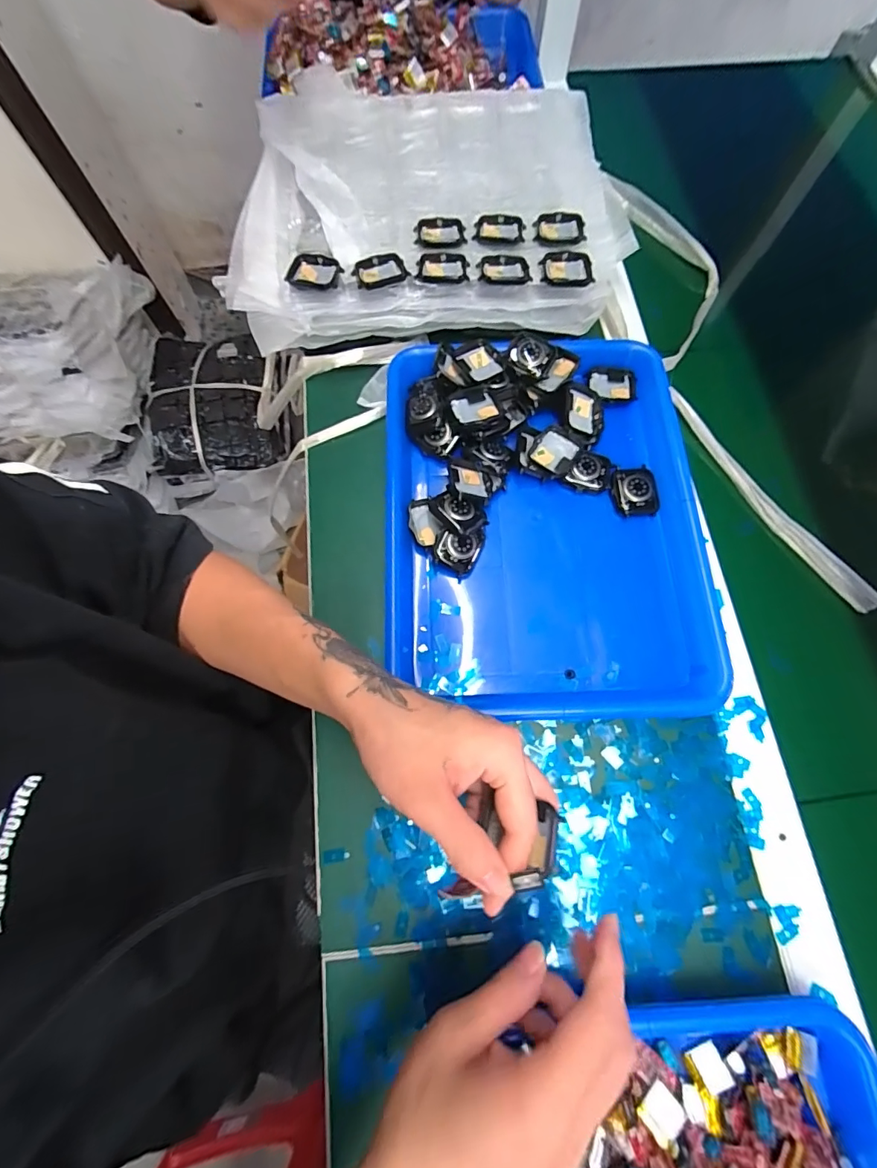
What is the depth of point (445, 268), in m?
0.414
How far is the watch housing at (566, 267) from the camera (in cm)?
41.9
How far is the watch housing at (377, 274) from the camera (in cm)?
41.5
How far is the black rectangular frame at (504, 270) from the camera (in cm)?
42.0
